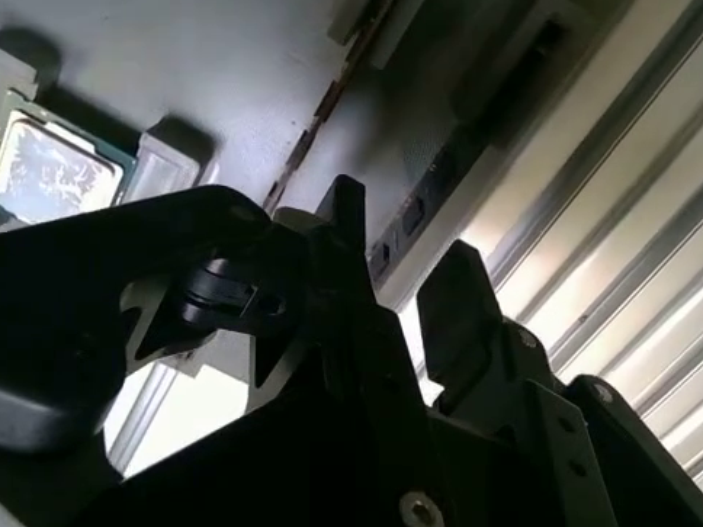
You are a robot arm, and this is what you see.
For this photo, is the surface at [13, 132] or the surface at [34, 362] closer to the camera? surface at [34, 362]
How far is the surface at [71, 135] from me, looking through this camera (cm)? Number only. 15.8
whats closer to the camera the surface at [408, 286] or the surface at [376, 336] surface at [376, 336]
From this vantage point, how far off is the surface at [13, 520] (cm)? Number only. 5.9
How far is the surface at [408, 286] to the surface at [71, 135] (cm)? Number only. 10.4
